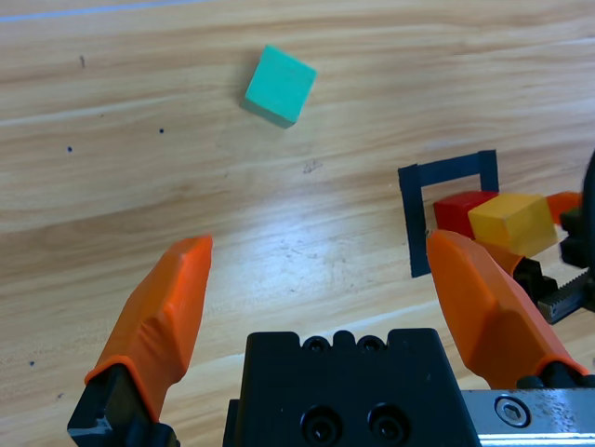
Quick one: depth of the surface at (528, 403)? (Unit: centimetres)

6.6 cm

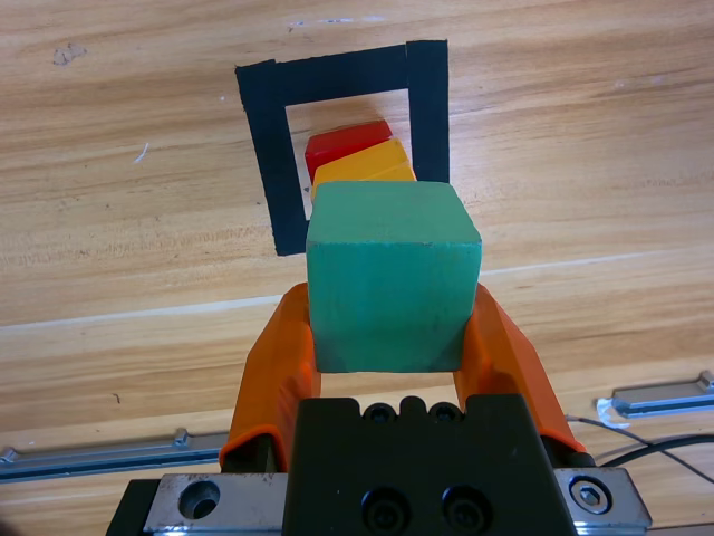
Quick one: depth of the surface at (571, 158)? (Unit: centimetres)

23.7 cm

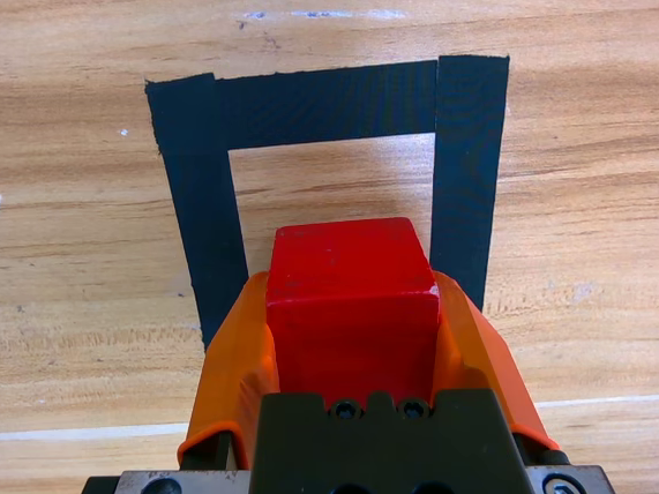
Quick one: depth of the surface at (401, 31)? (Unit: centimetres)

12.5 cm

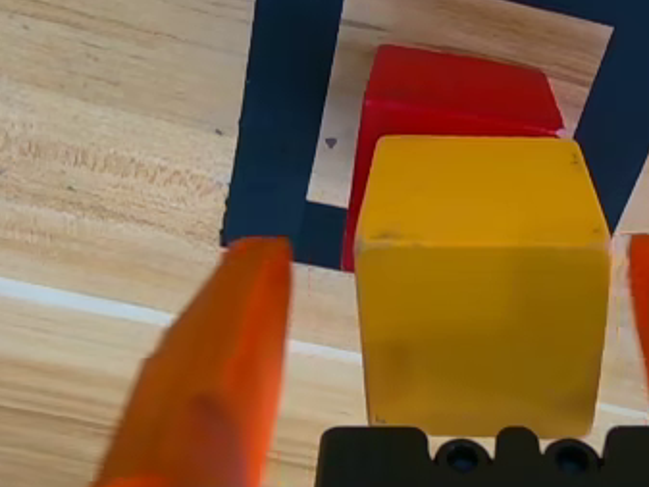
Quick one: depth of the yellow cube at pixel (482, 281)? (Unit: centimetres)

11.0 cm

